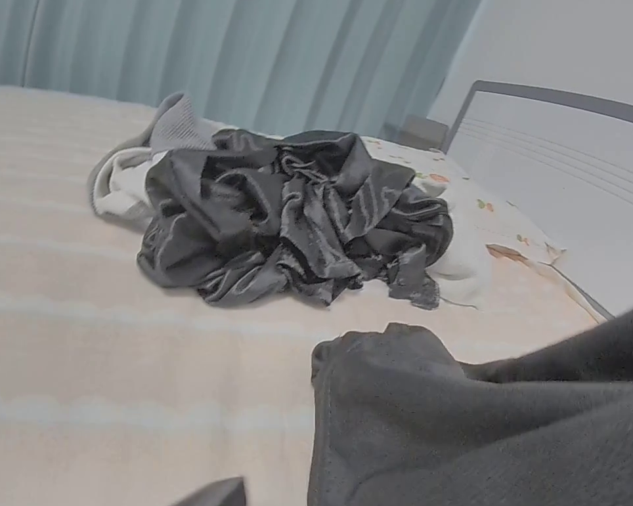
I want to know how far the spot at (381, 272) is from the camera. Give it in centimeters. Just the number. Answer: 36.8
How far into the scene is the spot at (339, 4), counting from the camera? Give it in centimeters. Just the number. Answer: 124.4
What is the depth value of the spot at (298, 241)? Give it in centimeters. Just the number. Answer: 26.3
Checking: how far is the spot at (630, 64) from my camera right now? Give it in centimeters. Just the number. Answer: 57.6
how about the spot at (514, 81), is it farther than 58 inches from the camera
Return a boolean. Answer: False
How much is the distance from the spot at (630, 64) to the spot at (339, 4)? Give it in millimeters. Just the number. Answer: 1068
